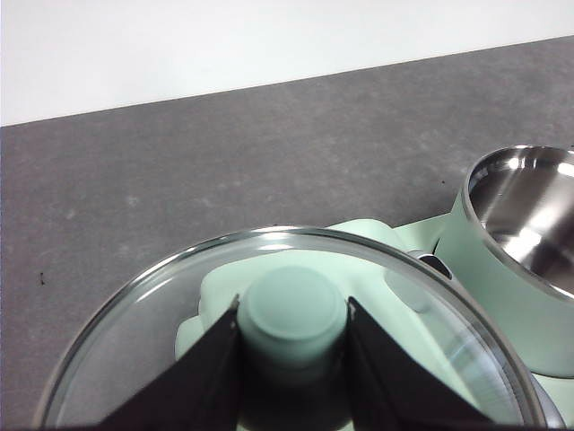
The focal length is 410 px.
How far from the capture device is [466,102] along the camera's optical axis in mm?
641

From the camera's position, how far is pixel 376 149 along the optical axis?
1.806 ft

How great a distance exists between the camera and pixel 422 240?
372mm

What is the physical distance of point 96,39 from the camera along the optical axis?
516 millimetres

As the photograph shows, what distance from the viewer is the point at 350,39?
0.657 metres

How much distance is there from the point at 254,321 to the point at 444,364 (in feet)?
0.337

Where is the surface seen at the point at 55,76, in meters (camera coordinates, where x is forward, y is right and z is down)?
(0.528, -0.308, -0.180)

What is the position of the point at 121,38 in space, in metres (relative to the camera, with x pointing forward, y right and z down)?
(0.526, -0.221, -0.228)

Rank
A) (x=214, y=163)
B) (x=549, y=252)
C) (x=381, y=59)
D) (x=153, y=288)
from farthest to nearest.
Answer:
(x=381, y=59) > (x=214, y=163) > (x=549, y=252) > (x=153, y=288)

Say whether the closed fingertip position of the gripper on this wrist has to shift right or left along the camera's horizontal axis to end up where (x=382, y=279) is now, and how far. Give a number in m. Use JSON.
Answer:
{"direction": "right", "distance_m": 0.038}

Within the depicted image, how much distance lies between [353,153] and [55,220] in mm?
362

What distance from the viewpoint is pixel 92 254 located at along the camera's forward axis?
409mm

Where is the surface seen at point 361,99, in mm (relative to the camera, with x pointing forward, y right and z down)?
(635, 106, -182)

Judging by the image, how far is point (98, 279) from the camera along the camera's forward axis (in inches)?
15.34

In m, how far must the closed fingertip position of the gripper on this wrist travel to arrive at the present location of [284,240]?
0.059

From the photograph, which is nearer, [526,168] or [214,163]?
[526,168]

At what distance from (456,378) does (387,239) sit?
0.585 ft

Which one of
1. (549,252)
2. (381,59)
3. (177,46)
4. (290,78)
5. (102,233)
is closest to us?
(549,252)

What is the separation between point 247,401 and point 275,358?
0.069ft

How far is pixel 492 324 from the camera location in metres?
0.156

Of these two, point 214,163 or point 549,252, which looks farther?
point 214,163

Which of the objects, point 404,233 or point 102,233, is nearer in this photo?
point 404,233

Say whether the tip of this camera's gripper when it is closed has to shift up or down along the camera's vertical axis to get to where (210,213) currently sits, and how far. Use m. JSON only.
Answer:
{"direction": "up", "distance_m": 0.033}

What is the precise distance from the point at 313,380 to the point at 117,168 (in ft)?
1.518

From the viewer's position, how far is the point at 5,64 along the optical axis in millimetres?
493

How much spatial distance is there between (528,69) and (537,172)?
1.668 ft

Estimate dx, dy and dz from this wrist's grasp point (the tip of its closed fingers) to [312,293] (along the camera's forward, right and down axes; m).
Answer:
(-0.019, 0.004, -0.010)
